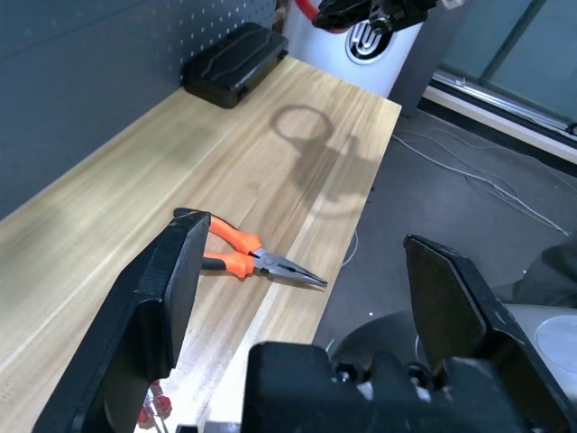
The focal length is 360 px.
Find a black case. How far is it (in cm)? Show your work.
Location: (221, 76)
Edges: (216, 44), (256, 85)
Size in pixels = √((256 - 216)² + (85 - 44)²) = 57 px
True size ≈ 7.9 cm
Distance = focal length · true size / size in pixels = 360 · 7.9 / 57 = 49.9 cm
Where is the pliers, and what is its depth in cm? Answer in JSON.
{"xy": [251, 257], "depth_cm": 33.3}
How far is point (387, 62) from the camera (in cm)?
92.4
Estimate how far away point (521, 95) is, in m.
1.826
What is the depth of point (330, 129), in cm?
51.9
